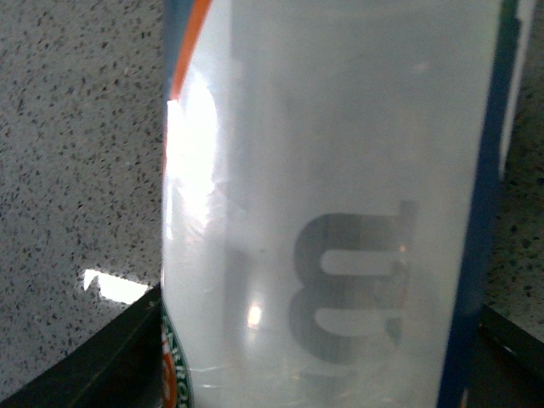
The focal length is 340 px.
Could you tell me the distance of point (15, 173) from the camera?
0.161 m

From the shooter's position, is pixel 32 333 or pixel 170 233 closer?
pixel 170 233

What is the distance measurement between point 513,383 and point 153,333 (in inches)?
3.08

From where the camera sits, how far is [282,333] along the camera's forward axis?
0.060 m

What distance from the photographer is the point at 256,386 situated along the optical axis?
0.203ft

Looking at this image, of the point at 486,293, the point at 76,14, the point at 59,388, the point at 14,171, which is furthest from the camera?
the point at 14,171

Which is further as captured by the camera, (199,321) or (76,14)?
(76,14)

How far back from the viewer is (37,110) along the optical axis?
152 millimetres

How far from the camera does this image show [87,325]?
6.26 inches

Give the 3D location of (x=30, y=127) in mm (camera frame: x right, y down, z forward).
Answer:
(-112, -37, 155)

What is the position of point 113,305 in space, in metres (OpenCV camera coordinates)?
(-0.072, 0.044, 0.153)

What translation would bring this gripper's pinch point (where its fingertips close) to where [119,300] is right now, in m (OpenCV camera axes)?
(-0.077, 0.019, 0.051)

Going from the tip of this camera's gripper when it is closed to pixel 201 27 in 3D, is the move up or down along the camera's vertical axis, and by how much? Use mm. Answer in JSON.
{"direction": "up", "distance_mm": 52}

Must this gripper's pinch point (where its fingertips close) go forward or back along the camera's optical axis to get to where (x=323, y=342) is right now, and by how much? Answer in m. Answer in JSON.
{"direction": "back", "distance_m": 0.041}

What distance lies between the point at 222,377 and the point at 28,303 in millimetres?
156

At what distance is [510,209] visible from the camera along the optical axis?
0.342ft

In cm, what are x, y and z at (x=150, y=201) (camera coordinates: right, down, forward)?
(-5.0, -0.3, 14.0)

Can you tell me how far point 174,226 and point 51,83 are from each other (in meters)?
0.129

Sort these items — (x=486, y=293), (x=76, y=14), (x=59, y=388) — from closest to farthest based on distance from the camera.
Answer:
(x=59, y=388) < (x=486, y=293) < (x=76, y=14)

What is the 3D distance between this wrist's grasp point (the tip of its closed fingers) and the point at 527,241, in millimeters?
73

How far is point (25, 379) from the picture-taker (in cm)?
17.6

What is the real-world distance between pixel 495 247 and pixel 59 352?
19.6 centimetres

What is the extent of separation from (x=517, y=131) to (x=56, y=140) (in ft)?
0.584

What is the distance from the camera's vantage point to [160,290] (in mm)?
87

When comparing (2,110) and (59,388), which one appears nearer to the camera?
(59,388)

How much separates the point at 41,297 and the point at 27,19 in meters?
0.128

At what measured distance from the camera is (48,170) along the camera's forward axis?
0.154 m
